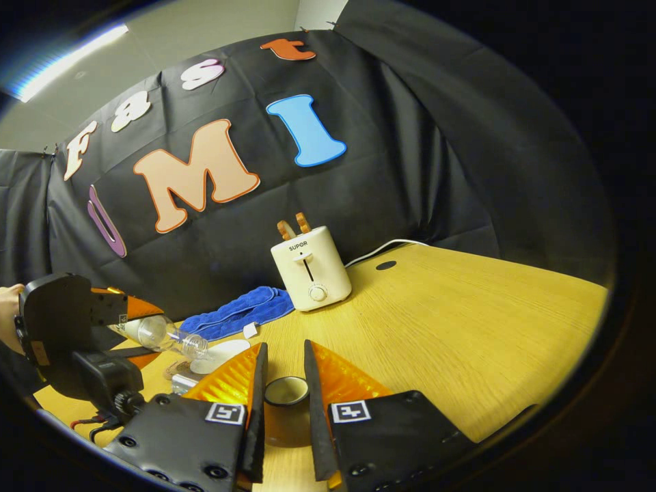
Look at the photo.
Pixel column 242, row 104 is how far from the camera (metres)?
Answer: About 0.602 m.
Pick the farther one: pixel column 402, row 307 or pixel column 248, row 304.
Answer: Pixel column 248, row 304.
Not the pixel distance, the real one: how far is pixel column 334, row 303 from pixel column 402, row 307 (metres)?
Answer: About 0.167 m.
